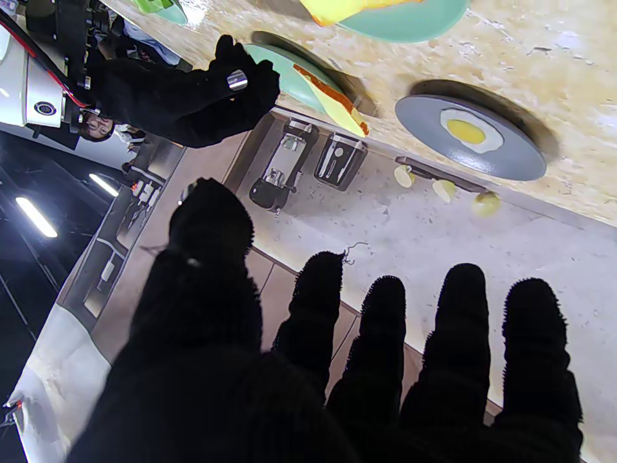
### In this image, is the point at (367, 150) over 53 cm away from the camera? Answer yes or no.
yes

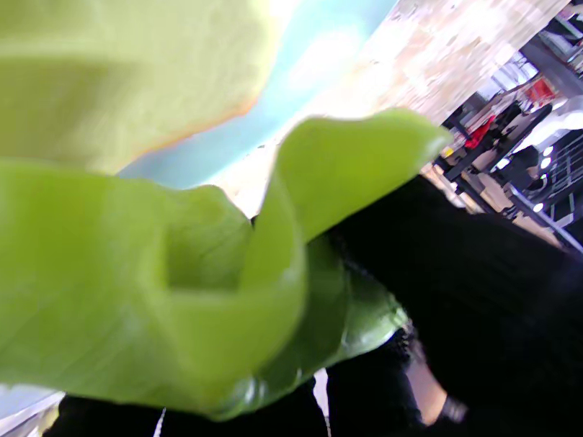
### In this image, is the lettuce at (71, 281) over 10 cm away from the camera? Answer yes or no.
no

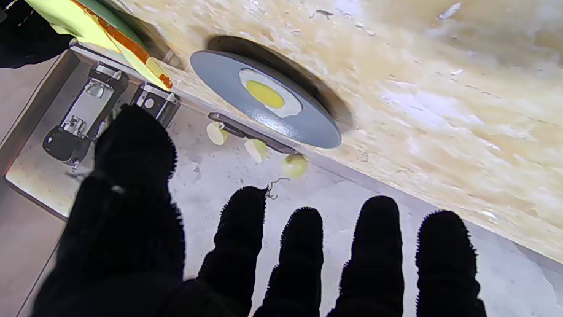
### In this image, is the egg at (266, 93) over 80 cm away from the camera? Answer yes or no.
no

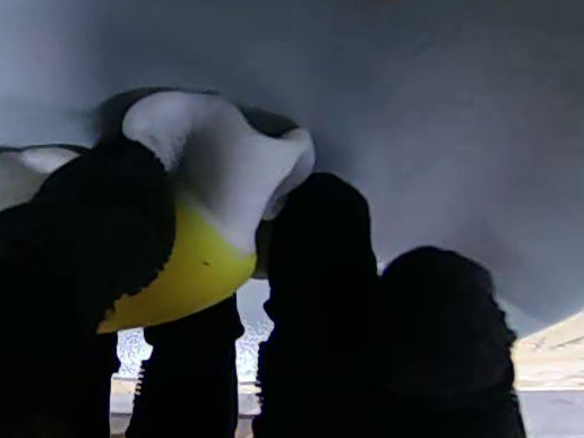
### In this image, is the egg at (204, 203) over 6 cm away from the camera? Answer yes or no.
yes

